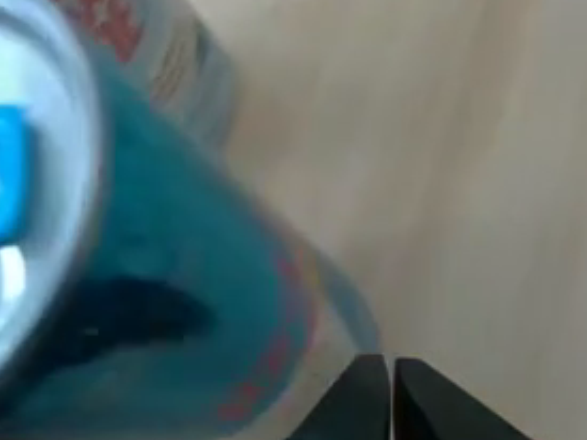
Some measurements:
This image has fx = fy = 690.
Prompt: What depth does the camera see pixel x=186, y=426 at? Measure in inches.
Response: Roughly 3.9 inches

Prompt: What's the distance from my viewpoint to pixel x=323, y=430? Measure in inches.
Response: Roughly 3.0 inches

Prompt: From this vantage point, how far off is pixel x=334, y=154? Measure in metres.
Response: Roughly 0.206 metres

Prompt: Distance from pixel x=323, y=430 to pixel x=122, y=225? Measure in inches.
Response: Roughly 1.2 inches

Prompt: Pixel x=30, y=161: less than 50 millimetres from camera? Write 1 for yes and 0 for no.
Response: 0

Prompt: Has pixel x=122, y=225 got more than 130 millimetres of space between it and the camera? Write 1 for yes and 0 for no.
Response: 0

